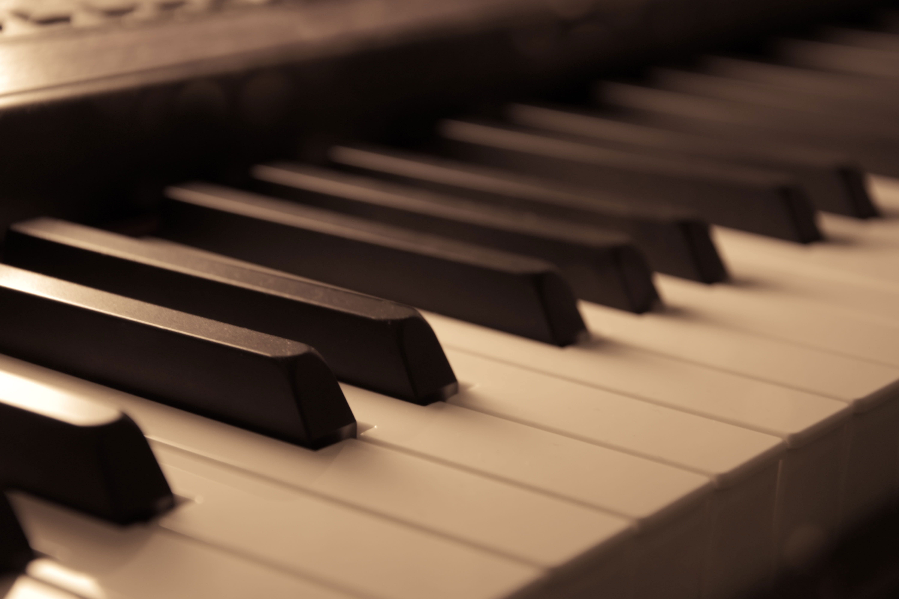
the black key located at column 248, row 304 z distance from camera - 256 millimetres
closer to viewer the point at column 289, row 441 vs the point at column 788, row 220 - the point at column 289, row 441
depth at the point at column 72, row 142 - 285 millimetres
